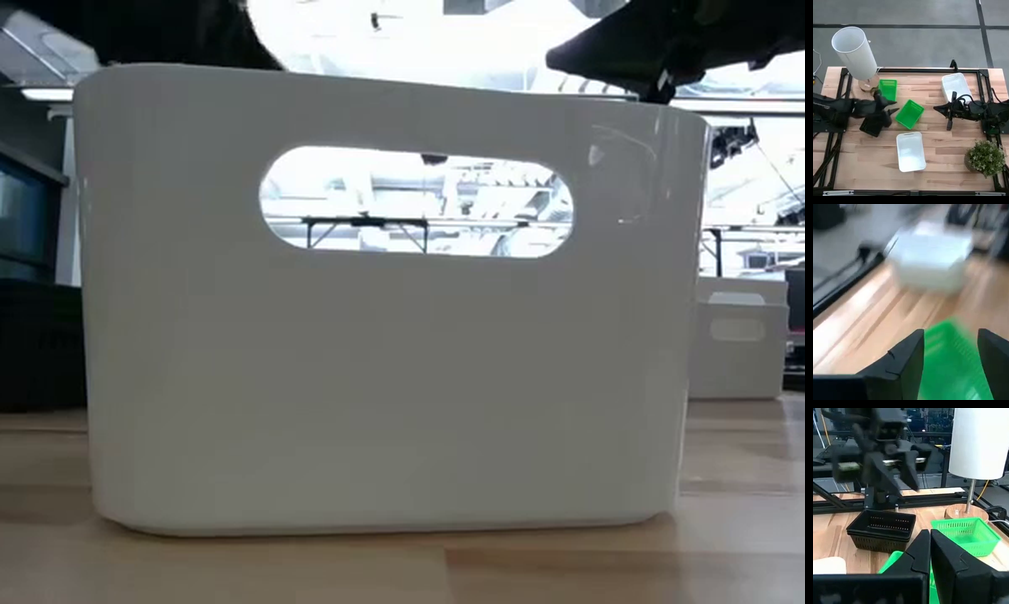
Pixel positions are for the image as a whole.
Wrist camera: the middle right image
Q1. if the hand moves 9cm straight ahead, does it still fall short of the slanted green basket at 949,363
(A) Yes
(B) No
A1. A

